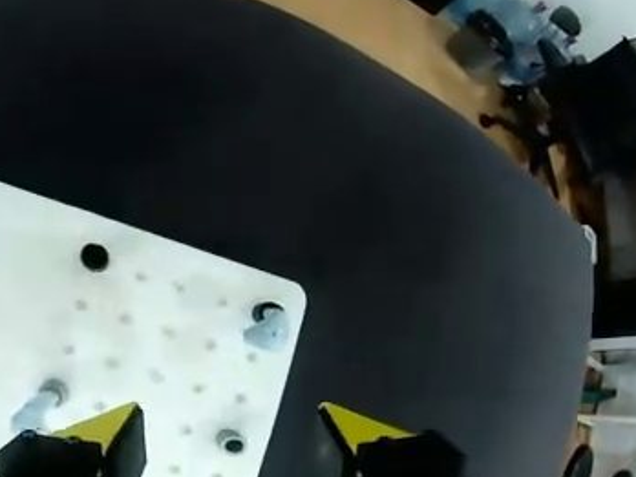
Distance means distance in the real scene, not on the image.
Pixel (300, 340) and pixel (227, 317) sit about 4.1 cm from each other.
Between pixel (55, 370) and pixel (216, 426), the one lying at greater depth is pixel (216, 426).
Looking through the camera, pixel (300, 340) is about 18.8 cm away.
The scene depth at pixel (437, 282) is 24.1 cm.
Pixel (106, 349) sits 14.0 cm from the camera.
